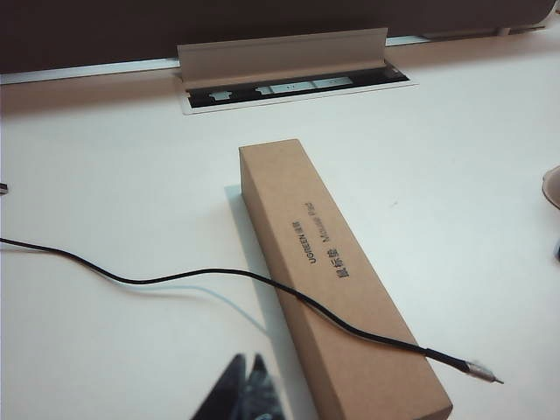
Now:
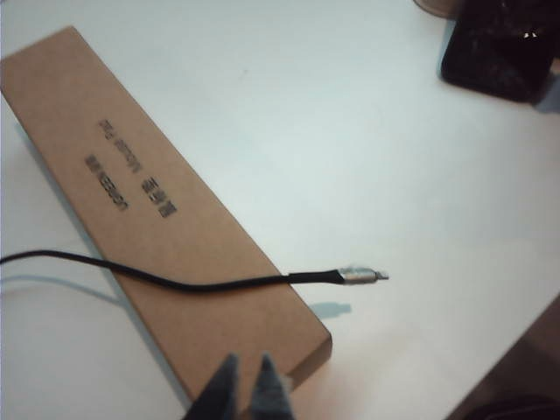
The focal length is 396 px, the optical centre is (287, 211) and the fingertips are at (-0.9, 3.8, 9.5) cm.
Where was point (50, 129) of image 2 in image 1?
[274, 196]
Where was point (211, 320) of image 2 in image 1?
[362, 358]
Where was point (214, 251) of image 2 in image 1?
[371, 312]
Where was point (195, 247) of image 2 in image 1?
[358, 304]
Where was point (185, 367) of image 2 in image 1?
[339, 384]
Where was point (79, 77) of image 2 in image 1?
[297, 171]
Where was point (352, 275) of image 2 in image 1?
[475, 369]
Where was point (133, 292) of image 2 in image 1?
[310, 319]
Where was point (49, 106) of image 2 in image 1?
[275, 182]
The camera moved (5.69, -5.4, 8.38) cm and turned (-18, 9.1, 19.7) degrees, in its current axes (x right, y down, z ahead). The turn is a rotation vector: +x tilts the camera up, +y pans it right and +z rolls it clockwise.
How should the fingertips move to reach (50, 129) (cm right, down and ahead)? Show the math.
Match in image 1: (274, 196)
Lens distortion: small
With the camera's turn undone = (274, 196) rotated by (18, -9.1, -19.7) degrees = (181, 84)
Shift in x = 181 - 50 = 131 px
Pixels from centre = 181 - 287 = -106 px
Depth = (focal length * move right - pixels from centre * move ahead) / shift = (396 * 5.69 - (-106) * 8.38) / 131 = (2253.24 - (-888.28)) / 131 = 3141.52 / 131 = 24.0 cm
Right of the camera: about -14.2 cm
Down from the camera: about -4.9 cm
From the fingertips = (right, down, depth) - fingertips = (-14.2, -4.9, 24.0) - (-0.9, 3.8, 9.5) = (-13.3, -8.7, 14.5) cm
Between the fingers? no
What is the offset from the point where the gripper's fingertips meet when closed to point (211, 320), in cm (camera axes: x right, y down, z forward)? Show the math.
Match in image 1: (362, 358)
Lens distortion: small
With the camera's turn undone = (362, 358) rotated by (18, -9.1, -19.7) degrees = (318, 207)
Shift in y = 207 - 320 = -113 px
Pixels from centre = 207 - 211 = -4 px
Depth = (focal length * move down - pixels from centre * move ahead) / shift = (396 * (-5.4) - (-4) * 8.38) / (-113) = (-2138.4 - (-33.52)) / (-113) = -2104.88 / (-113) = 18.6 cm
Right of the camera = (x - centre x) * depth / focal length = (211 - 287) * 18.6 / 396 = -3.6 cm
Down from the camera = (y - centre y) * depth / focal length = (320 - 211) * 18.6 / 396 = 5.1 cm
From the fingertips = (right, down, depth) - fingertips = (-3.6, 5.1, 18.6) - (-0.9, 3.8, 9.5) = (-2.7, 1.3, 9.1) cm
Between the fingers? no
